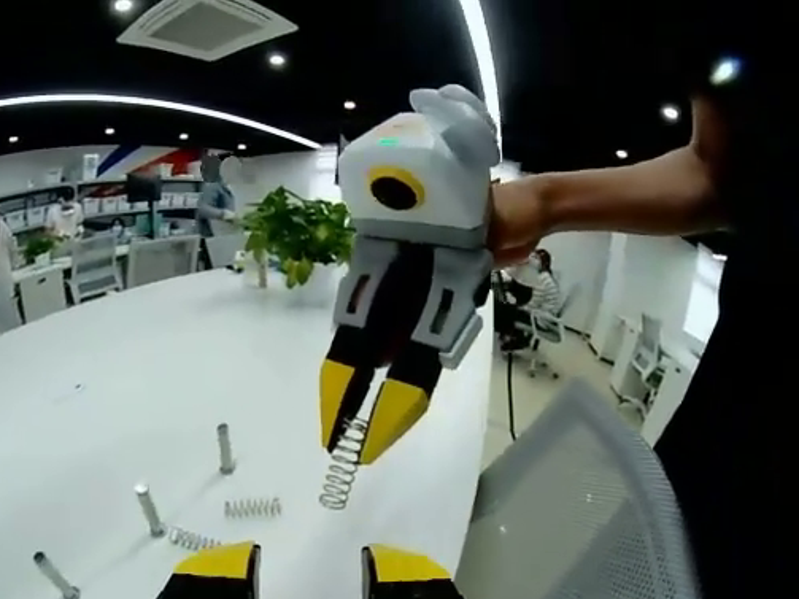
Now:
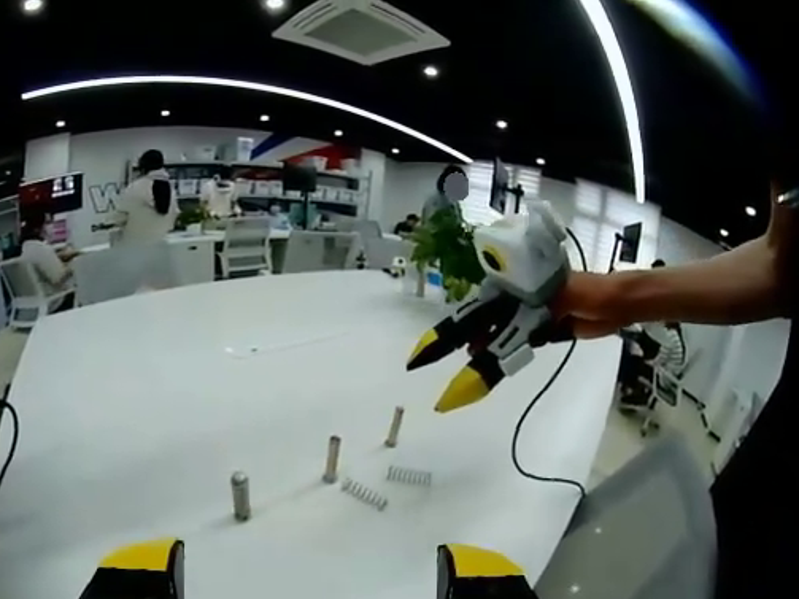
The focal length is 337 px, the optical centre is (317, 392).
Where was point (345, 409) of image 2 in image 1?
[179, 435]
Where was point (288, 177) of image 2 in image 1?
[132, 189]
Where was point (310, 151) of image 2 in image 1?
[156, 159]
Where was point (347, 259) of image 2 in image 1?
[191, 263]
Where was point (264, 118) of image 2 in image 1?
[109, 131]
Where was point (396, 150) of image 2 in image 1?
[242, 145]
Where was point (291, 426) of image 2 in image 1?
[113, 471]
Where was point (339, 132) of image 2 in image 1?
[184, 135]
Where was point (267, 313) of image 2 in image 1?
[97, 339]
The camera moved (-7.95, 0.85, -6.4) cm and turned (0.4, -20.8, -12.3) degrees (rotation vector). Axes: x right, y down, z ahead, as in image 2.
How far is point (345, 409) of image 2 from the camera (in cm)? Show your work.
Match in image 1: (179, 435)
Lens distortion: too large to triangulate
Estimated depth ≈ 49.1 cm
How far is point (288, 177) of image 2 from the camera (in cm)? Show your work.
Match in image 1: (132, 189)
Lens distortion: too large to triangulate
Estimated depth ≈ 377.8 cm
